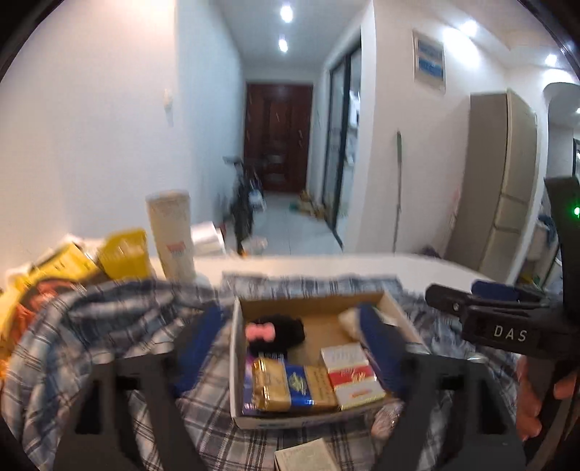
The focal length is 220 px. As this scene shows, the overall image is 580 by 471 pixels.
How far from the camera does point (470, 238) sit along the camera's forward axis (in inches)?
54.19

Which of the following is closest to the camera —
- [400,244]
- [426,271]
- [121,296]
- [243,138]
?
[121,296]

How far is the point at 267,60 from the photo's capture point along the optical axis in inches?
106.37

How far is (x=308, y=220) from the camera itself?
9.874 ft

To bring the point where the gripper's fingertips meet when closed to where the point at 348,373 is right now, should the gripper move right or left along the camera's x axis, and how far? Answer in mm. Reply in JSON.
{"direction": "right", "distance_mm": 68}

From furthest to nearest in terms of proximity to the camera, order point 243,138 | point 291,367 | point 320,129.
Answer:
point 243,138 → point 320,129 → point 291,367

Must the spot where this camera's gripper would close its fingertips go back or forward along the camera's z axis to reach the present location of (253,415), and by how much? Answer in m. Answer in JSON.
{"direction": "forward", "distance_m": 0.037}

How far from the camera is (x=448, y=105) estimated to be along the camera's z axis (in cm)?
115.6

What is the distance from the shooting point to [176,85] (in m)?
0.953

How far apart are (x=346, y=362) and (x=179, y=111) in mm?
1517

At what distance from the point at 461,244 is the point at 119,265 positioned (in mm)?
2109

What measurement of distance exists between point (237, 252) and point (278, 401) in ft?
5.919

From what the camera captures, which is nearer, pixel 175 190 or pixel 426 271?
pixel 426 271

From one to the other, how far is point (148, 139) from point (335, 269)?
1026mm

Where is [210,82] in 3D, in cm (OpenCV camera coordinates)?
(-70.6, -144.8, 150.3)

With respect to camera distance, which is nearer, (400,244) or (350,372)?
(350,372)

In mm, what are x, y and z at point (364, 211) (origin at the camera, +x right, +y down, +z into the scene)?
(523, -231, 1506)

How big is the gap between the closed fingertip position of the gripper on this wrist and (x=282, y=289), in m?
0.276

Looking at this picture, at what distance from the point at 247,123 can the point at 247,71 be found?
1.050 m

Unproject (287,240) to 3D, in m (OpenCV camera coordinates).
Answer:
(-0.030, -0.045, 2.420)

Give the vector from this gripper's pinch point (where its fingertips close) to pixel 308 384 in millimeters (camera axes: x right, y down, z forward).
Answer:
(19, 110, 66)

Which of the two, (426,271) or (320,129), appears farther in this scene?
(320,129)

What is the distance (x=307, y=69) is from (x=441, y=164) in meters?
3.086

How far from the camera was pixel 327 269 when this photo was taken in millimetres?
486

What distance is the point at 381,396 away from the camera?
0.187m

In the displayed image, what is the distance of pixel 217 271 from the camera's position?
44.9 cm

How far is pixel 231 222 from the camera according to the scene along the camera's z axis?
2.541 metres
